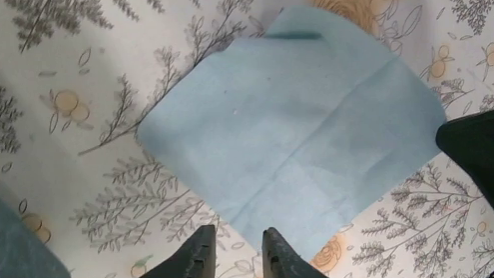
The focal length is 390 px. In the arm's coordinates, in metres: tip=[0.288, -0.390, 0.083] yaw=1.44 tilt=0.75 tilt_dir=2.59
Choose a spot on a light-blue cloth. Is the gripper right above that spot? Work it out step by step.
Light-blue cloth: pixel (293, 126)
Going straight down, the gripper lands at: (195, 196)
Gap right in the image ~ 0.057 m
Gap up in the image ~ 0.038 m
Image right, in the arm's axes = (cos(yaw), sin(yaw)) = (cos(1.44), sin(1.44)) = (0.130, 0.991)
Image up, in the arm's axes = (-sin(yaw), cos(yaw)) = (-0.991, 0.130)
Move = gap right * image right + gap up * image up = 0.057 * (0.130, 0.991) + 0.038 * (-0.991, 0.130) = (-0.030, 0.061) m
Target = tip + move = (0.288, -0.390) + (-0.030, 0.061) = (0.258, -0.329) m
Distance to move = sqrt((-0.030)**2 + 0.061**2) = 0.068 m
Lined up (within 0.02 m)? 0.068 >= 0.02, so no
